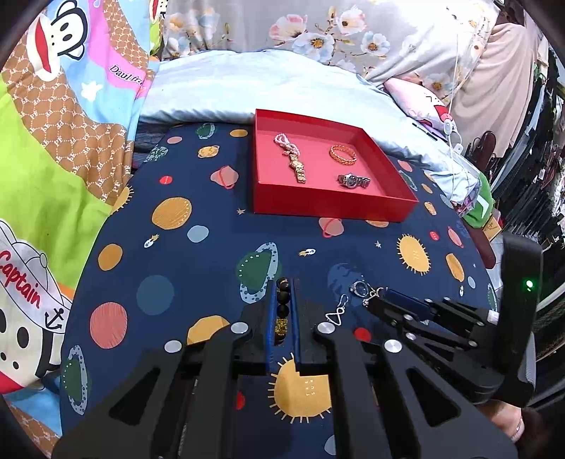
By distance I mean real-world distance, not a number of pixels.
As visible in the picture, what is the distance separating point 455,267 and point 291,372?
326 mm

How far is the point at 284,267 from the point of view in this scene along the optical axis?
229 mm

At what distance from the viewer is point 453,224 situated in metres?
0.372

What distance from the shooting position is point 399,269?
0.257 m

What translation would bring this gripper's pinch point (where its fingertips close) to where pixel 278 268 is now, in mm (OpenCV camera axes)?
(-5, 7, 96)

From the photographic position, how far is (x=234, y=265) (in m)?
0.218

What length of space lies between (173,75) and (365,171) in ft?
2.114

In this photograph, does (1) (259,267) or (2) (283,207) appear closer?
(1) (259,267)

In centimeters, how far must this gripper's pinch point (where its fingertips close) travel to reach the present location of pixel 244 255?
10.6

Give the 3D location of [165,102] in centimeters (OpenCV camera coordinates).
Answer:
(-25.5, -27.7, 36.2)

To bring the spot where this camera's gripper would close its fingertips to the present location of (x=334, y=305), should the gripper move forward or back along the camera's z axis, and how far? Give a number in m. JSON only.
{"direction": "forward", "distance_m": 0.082}

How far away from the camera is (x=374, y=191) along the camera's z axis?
0.357m

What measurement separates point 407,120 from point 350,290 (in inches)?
35.80

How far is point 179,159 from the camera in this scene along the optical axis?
1.022ft

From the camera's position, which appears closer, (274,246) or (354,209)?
(274,246)

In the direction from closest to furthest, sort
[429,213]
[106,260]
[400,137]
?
1. [106,260]
2. [429,213]
3. [400,137]

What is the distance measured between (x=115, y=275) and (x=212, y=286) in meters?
0.111

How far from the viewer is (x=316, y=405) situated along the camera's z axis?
14.4 cm

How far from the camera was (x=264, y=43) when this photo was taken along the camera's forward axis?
0.820 m

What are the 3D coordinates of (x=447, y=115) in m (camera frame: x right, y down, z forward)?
(0.900, -0.623, 0.803)

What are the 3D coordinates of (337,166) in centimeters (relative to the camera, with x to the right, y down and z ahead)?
(10.0, -11.8, 38.3)

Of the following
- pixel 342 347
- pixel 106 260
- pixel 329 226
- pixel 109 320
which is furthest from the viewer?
pixel 329 226

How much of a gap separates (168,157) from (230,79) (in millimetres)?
385

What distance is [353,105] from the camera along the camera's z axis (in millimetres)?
616

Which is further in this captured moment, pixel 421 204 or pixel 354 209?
pixel 421 204

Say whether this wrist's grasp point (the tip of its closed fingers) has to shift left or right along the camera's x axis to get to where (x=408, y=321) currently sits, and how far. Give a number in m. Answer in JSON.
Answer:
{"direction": "right", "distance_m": 0.100}

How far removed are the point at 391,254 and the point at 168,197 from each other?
1.012 ft
